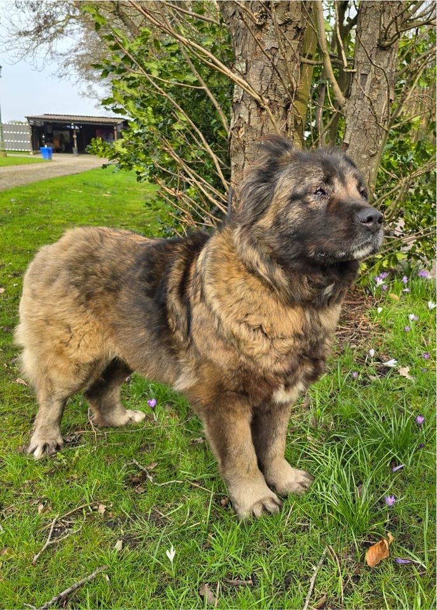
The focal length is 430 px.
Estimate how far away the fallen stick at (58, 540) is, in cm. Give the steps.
Edges: (31, 563), (81, 527)
Actual size ≈ 33.5 cm
Size in pixels = sqrt((81 - 31)^2 + (563 - 527)^2) = 62 px
Depth = focal length * actual size / size in pixels = 430 * 33.5 / 62 = 232.3 cm
